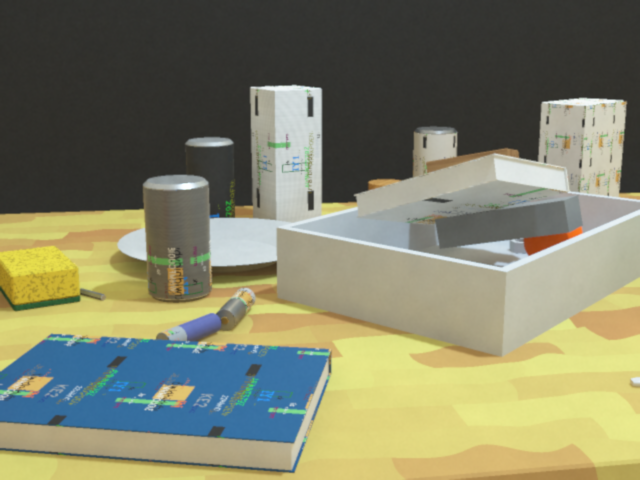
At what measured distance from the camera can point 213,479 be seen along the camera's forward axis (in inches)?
20.85

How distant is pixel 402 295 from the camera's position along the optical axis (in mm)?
785

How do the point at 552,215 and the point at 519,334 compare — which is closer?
the point at 519,334

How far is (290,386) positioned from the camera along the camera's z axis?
2.019ft

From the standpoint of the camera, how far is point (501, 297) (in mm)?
718

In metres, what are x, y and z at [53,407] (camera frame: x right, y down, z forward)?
(-0.180, 0.113, 0.581)

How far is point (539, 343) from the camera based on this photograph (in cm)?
76.0

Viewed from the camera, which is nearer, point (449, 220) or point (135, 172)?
point (449, 220)

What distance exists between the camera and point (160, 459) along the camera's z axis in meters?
0.551

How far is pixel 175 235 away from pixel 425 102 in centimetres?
74.2

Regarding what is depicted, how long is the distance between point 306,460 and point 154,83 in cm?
97.0

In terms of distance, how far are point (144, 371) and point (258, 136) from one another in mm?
592

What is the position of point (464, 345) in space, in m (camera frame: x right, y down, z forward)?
(0.126, 0.092, 0.751)

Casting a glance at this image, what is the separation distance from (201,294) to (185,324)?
127 mm

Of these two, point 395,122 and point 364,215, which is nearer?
point 364,215

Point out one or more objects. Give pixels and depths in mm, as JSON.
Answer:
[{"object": "box", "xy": [286, 153], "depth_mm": 1152}, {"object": "sponge", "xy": [38, 278], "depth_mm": 852}]

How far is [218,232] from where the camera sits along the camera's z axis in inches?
44.82

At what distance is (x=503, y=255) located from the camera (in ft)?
3.433
